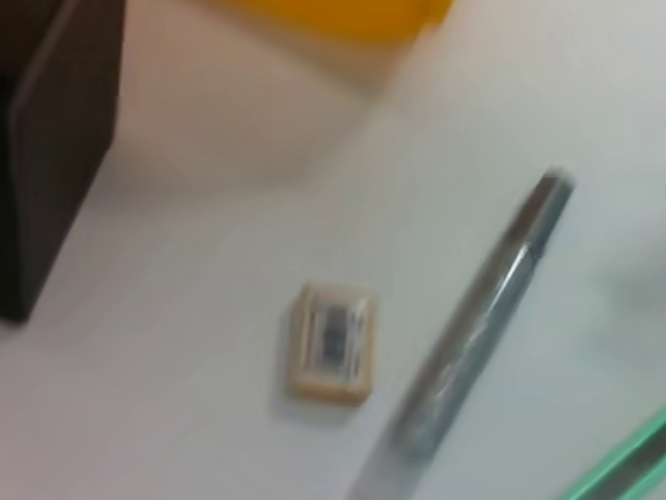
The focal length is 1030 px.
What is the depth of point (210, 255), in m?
0.31
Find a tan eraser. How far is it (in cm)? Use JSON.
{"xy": [333, 326], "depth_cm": 29.7}
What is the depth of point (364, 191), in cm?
33.6
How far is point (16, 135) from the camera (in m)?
0.20
